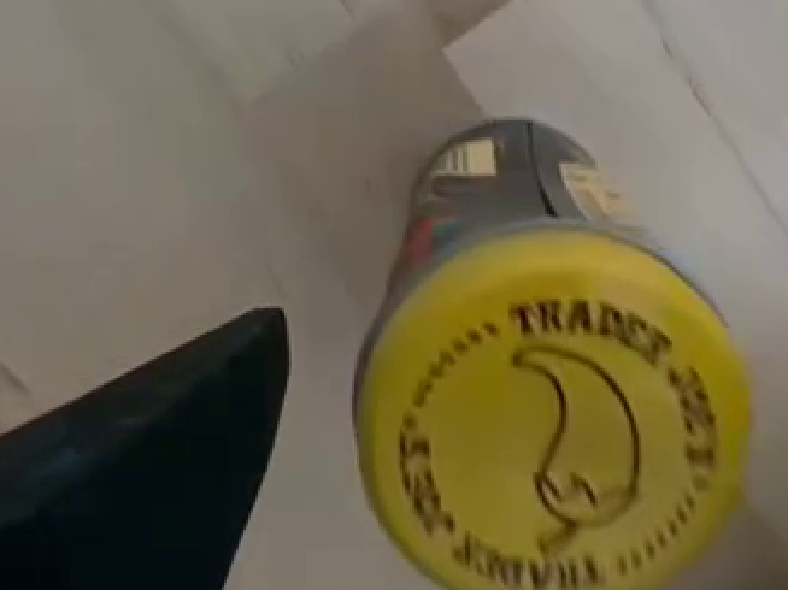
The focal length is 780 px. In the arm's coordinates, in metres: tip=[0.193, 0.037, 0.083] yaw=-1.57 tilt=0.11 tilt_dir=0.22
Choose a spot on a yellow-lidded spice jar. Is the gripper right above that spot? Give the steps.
Yellow-lidded spice jar: pixel (555, 427)
Going straight down, the gripper lands at: (566, 346)
Gap right in the picture ≈ -0.002 m
Gap up in the picture ≈ -0.002 m
Picture right, in the arm's axes = (cos(yaw), sin(yaw)) = (cos(-1.57), sin(-1.57)) = (0.001, -1.000)
Picture up, in the arm's axes = (-sin(yaw), cos(yaw)) = (1.000, 0.001)
Move = gap right × picture right + gap up × picture up = -0.002 × (0.001, -1.000) + (-0.002) × (1.000, 0.001) = (-0.002, 0.002) m
Target = tip + move = (0.193, 0.037) + (-0.002, 0.002) = (0.191, 0.039) m
Length of the move = √((-0.002)² + 0.002²) = 0.003 m
Lined up (within 0.02 m)? 0.003 < 0.02, so yes
